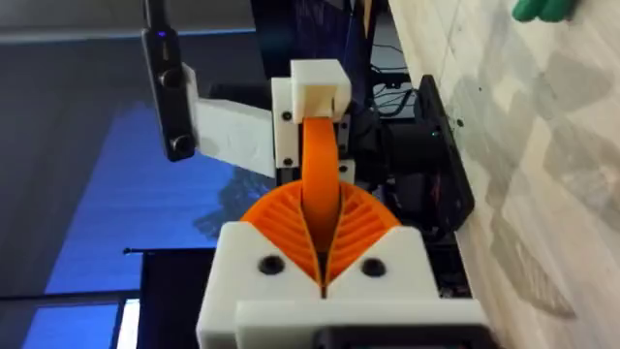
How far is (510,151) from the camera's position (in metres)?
0.293

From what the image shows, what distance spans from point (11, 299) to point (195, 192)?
1.298 meters

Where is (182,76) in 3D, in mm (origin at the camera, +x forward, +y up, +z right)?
(318, 84, -118)

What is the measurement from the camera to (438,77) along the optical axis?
44.4 centimetres

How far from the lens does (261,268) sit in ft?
0.449

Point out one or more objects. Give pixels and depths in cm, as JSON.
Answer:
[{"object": "holder", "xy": [315, 92], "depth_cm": 21.3}]

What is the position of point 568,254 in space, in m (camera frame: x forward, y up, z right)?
(0.231, -0.056, 0.166)

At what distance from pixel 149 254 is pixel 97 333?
117.2cm

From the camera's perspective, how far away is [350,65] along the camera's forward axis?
1055 mm

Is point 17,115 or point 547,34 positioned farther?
point 17,115

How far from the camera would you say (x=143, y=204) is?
2518 millimetres

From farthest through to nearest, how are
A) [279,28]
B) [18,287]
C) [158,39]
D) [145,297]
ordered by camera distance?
1. [18,287]
2. [279,28]
3. [145,297]
4. [158,39]

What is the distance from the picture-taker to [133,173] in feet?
8.606

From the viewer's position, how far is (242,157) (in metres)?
0.324

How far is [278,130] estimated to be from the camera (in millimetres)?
270

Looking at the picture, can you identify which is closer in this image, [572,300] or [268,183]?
[572,300]

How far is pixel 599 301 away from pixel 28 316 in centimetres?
294.4

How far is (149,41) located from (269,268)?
0.248 metres
